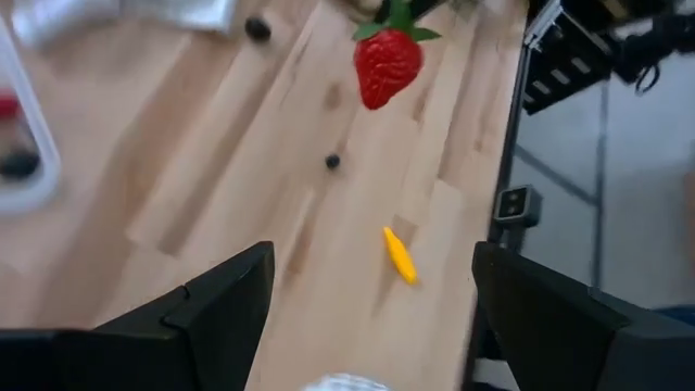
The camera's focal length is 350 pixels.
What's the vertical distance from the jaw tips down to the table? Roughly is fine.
The drop is 24 centimetres.

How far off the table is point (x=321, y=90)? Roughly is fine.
Its height is 0 centimetres.

